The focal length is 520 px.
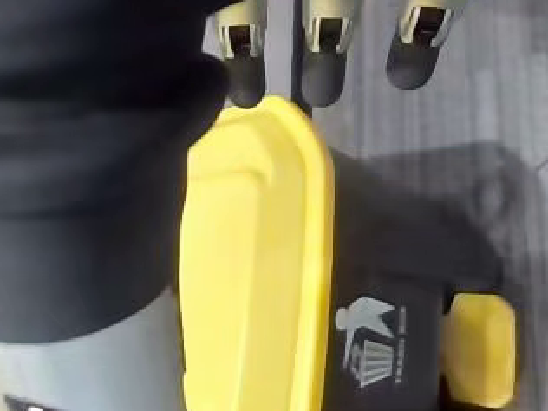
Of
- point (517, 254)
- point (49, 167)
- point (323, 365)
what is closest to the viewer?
point (49, 167)

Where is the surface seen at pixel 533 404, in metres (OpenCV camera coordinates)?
(0.285, 0.219, 0.592)

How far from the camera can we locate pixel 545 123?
0.646 m

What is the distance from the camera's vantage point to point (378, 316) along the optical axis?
0.401 m

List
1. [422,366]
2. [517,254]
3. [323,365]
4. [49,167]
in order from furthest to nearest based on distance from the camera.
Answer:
[517,254] → [422,366] → [323,365] → [49,167]

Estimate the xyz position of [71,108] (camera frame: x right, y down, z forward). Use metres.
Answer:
(-0.019, -0.009, 0.047)

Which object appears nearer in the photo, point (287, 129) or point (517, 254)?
point (287, 129)

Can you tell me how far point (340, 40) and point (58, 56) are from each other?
0.403ft

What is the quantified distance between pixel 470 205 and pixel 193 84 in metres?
0.686

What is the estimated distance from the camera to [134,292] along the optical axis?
61mm

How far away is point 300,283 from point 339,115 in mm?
597

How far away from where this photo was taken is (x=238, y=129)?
1.287ft

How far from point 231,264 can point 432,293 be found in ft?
0.690

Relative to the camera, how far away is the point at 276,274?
0.338m

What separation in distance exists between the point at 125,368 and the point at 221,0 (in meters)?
0.045

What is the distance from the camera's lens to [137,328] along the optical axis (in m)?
0.063

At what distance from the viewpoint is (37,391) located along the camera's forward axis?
6.4cm

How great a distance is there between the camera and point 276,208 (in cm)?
35.2

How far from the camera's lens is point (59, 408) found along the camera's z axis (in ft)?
0.215

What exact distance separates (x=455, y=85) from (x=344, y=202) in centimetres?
44.4

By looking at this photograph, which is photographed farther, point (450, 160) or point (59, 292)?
point (450, 160)

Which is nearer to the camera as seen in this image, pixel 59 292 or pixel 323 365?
pixel 59 292

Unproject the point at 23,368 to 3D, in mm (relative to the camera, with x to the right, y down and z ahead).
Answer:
(-30, 19, 62)
